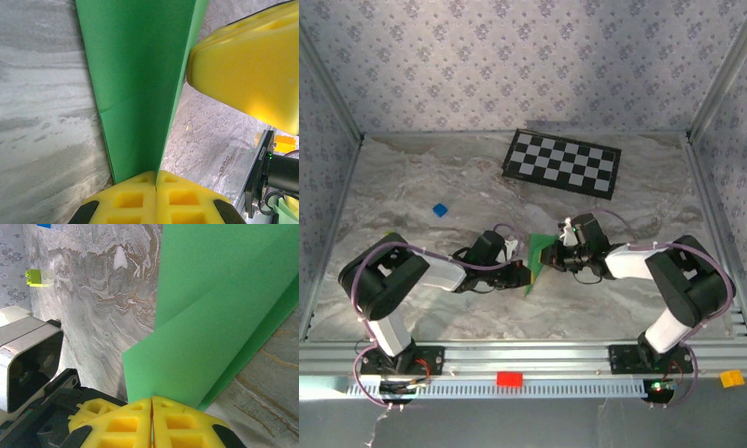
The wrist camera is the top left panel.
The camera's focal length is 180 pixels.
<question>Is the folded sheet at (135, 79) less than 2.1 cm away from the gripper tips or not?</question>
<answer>nope</answer>
